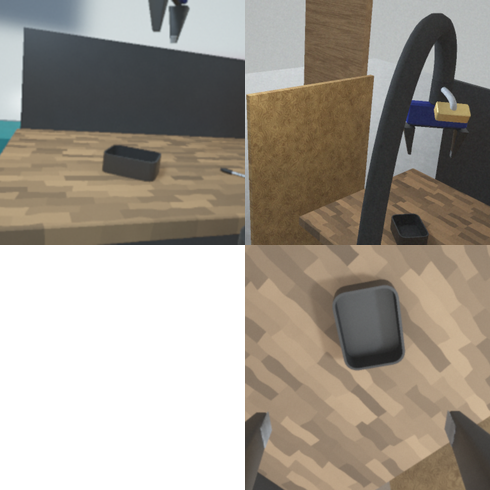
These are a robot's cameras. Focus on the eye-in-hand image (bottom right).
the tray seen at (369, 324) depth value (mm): 418
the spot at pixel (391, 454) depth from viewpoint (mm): 532
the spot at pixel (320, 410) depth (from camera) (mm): 482
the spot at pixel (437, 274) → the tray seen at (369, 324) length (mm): 108
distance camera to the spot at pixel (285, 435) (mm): 501
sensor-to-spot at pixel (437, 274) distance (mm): 395
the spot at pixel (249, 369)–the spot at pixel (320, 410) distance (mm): 124
